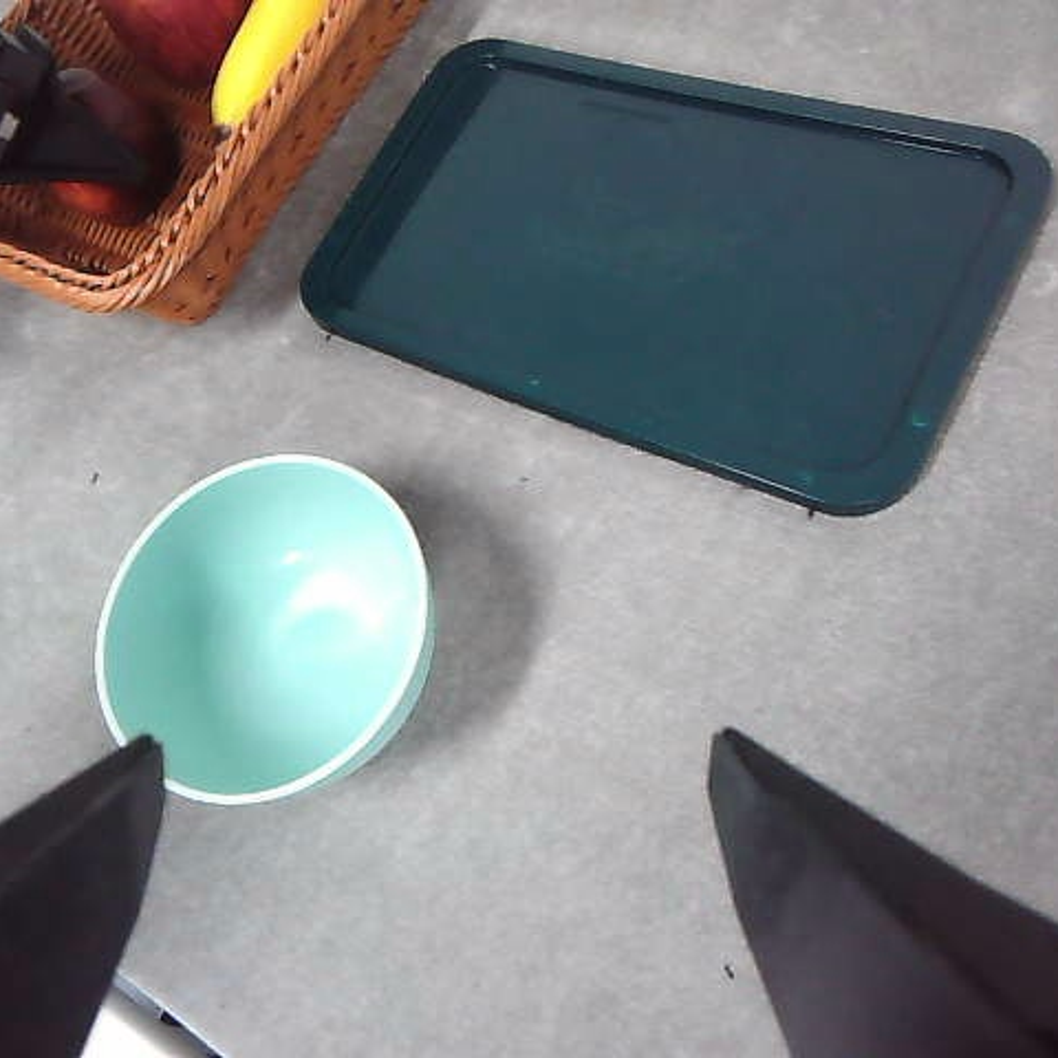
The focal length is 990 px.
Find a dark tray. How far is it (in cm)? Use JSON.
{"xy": [739, 281], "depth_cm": 38.3}
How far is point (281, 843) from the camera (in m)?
0.35
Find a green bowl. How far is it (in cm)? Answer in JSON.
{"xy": [265, 638], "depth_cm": 37.5}
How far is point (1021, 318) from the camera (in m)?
0.35
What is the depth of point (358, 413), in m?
0.42
